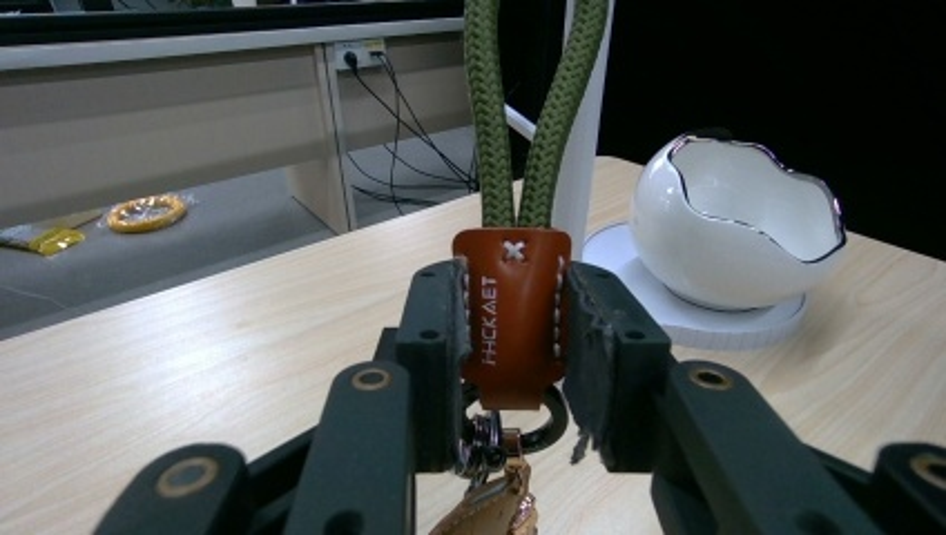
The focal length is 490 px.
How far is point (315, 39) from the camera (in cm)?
131.4
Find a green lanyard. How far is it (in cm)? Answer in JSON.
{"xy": [480, 39], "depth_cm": 10.2}
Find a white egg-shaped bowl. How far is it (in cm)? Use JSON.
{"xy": [737, 228], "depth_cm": 27.6}
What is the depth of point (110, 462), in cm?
24.7
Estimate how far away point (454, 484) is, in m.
0.236
